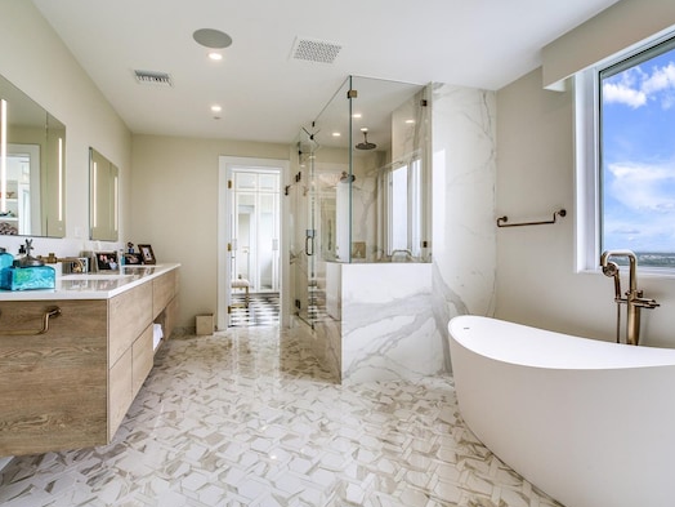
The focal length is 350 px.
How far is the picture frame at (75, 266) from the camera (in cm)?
231.3
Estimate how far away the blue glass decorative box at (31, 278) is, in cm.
139.3
